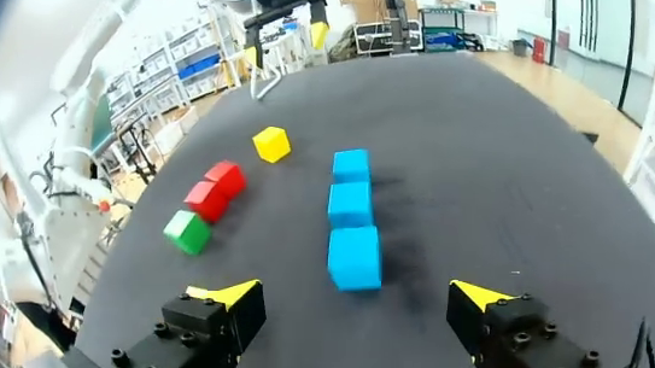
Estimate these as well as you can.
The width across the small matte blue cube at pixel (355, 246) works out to 3.1cm.
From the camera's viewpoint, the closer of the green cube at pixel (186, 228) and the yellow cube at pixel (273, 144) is the green cube.
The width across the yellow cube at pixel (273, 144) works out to 3.8cm.
